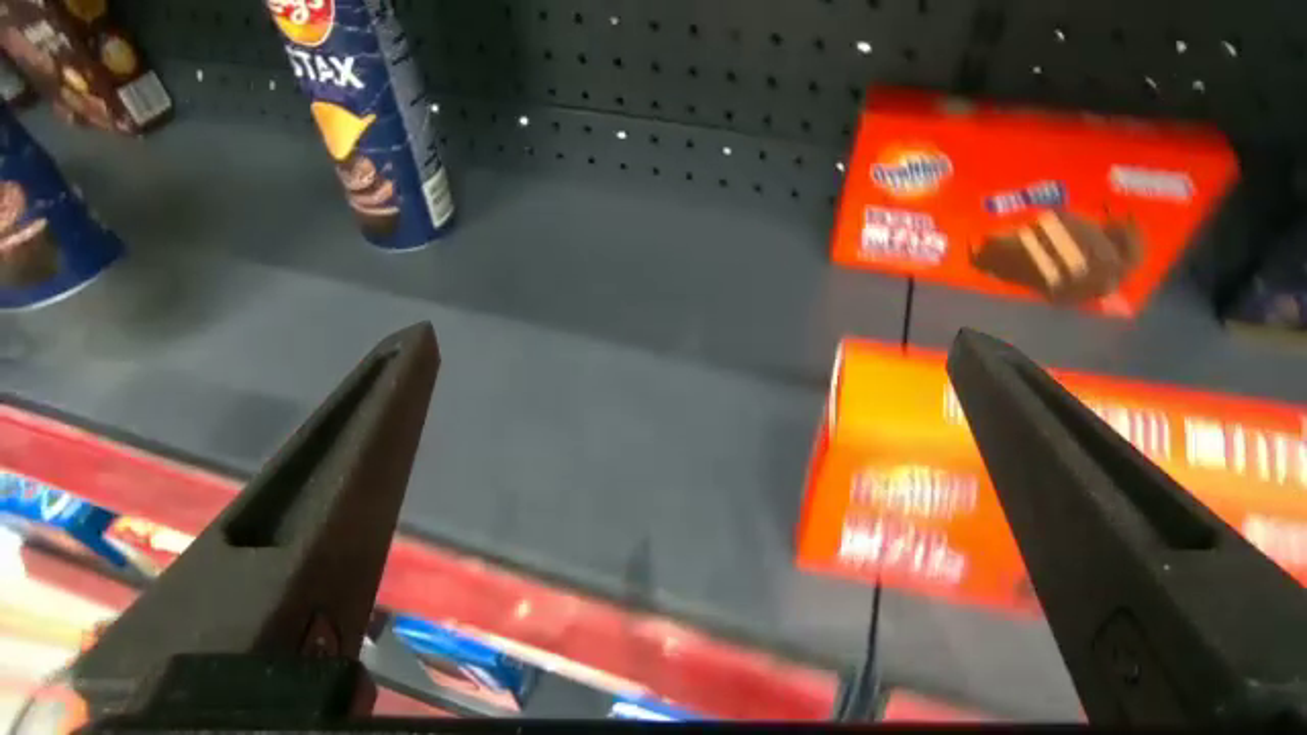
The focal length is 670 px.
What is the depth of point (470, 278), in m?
0.422
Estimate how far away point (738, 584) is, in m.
0.299
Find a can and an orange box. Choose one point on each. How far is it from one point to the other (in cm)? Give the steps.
Can: pixel (348, 47), depth ≈ 36.6 cm
Orange box: pixel (1024, 203), depth ≈ 37.9 cm
Gap in the image plane ≈ 38.6 cm
Depth gap = 37.9 - 36.6 = 1.3 cm
Straight-line distance = √(gap in the image plane² + depth gap²) = √(38.6² + 1.3²) = 38.6 cm
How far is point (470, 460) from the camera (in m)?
0.339
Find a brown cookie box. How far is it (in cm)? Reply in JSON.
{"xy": [78, 60], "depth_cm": 52.5}
